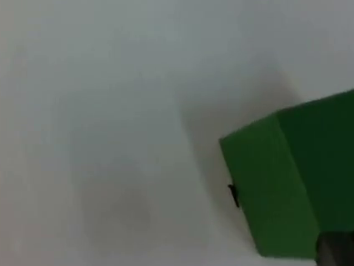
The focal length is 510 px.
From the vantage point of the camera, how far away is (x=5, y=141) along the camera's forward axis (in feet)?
0.630

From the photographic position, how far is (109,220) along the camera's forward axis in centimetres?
19.7

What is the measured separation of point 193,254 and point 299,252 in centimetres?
4.4

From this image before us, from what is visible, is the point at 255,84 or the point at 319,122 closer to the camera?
the point at 319,122

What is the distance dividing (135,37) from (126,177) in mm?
61

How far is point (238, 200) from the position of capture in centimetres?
21.2

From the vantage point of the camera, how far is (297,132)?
0.168 meters

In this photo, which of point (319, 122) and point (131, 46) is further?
point (131, 46)

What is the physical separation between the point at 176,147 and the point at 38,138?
56 mm

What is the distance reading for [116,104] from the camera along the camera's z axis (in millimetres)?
209

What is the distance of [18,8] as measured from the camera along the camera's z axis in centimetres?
20.6

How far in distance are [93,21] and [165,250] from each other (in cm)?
9.9

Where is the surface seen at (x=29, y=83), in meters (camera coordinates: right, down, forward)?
(-0.058, -0.019, 0.200)

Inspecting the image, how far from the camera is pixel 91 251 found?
0.192m

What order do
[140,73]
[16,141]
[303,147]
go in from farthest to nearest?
[140,73], [16,141], [303,147]

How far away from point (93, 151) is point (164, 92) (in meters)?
0.040

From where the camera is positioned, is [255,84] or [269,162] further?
[255,84]

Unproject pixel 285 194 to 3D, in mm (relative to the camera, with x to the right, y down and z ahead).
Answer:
(36, 21, 174)

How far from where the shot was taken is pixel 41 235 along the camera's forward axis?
188 mm

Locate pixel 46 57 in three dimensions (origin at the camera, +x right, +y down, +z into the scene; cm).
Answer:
(-5.3, -3.1, 20.5)

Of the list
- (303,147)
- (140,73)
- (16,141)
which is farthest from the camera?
(140,73)

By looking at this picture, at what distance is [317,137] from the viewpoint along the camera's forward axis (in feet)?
0.556

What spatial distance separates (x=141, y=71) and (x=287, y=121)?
0.073 meters
